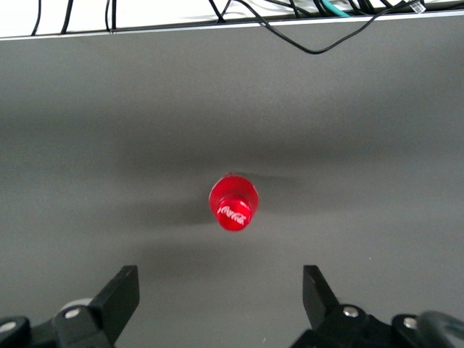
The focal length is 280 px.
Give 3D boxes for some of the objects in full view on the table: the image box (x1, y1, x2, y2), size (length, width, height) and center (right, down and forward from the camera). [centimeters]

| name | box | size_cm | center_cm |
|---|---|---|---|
| red coca-cola bottle | [209, 173, 259, 232] | [4.1, 3.9, 18.3] | [0.1, 2.0, 30.3] |

